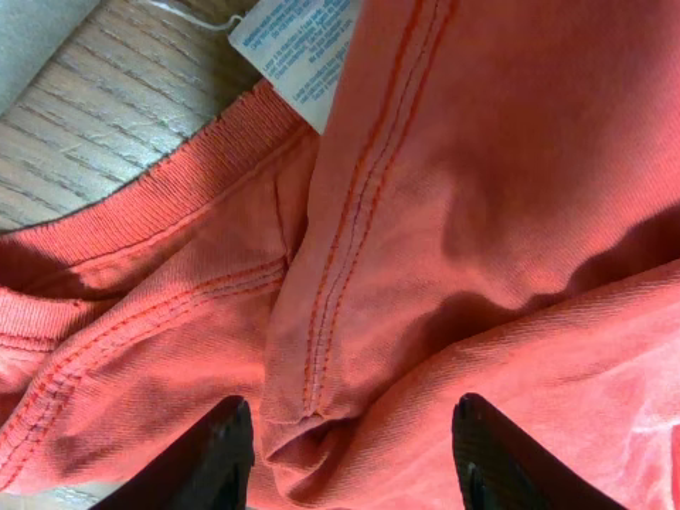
Prompt: Project the fingertip-to-ribbed collar located at (x=111, y=228) vector onto the approach axis: how long is it?
Response: approx. 4 cm

Prompt: I'm aiming for the white printed label located at (x=295, y=50): left or right from here?
Response: left

Prompt: How far ahead of your fingertips is the white printed label located at (x=295, y=50), counting only the way the gripper faces?
Response: approx. 4 cm

Prompt: From the jaws, how far left or right is the ribbed collar located at (x=111, y=228)?
Response: 6 cm to the left

